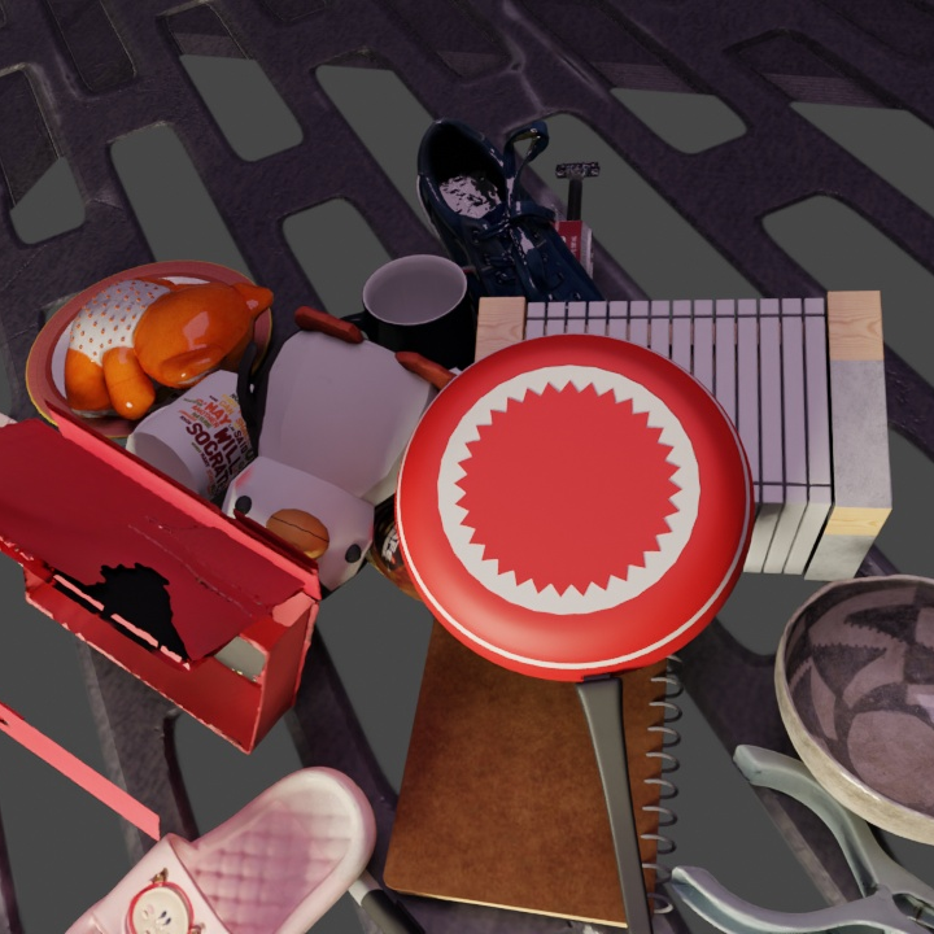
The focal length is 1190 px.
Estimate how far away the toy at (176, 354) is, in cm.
100.9
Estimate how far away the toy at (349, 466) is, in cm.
81.5
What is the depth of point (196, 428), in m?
0.879
